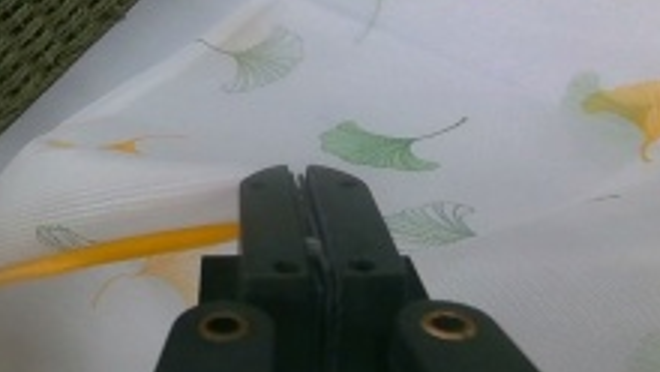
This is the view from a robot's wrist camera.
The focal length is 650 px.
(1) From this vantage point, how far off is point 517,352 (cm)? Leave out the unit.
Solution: 7.1
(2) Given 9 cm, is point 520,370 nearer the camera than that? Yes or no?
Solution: yes
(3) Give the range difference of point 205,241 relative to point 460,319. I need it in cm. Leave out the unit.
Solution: 19.7
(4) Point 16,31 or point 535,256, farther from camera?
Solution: point 16,31
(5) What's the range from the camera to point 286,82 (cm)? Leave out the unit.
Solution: 31.8
